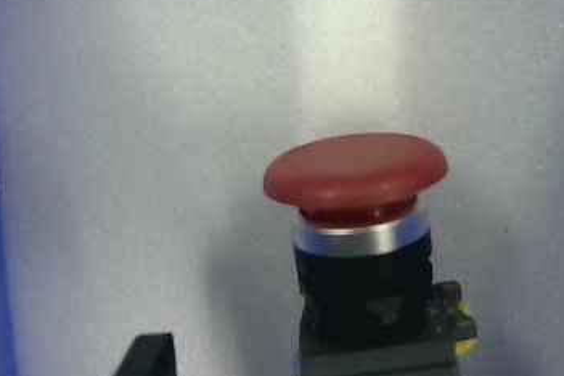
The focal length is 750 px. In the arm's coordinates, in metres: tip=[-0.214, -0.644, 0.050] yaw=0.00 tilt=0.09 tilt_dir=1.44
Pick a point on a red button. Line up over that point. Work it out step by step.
Red button: pixel (349, 182)
Spot straight below the gripper: (398, 347)
Error right in the image ≈ -0.009 m
Error up in the image ≈ 0.037 m
Image right, in the arm's axes = (cos(yaw), sin(yaw)) = (cos(0.00), sin(0.00)) = (1.000, 0.000)
Image up, in the arm's axes = (-sin(yaw), cos(yaw)) = (0.000, 1.000)
Move = error right × image right + error up × image up = -0.009 × (1.000, 0.000) + 0.037 × (0.000, 1.000) = (-0.009, 0.037) m
New position = tip + move = (-0.214, -0.644) + (-0.009, 0.037) = (-0.223, -0.607) m
Length of the move = √((-0.009)² + 0.037²) = 0.038 m
Already lined up (within 0.02 m)? 0.038 ≥ 0.02, so no
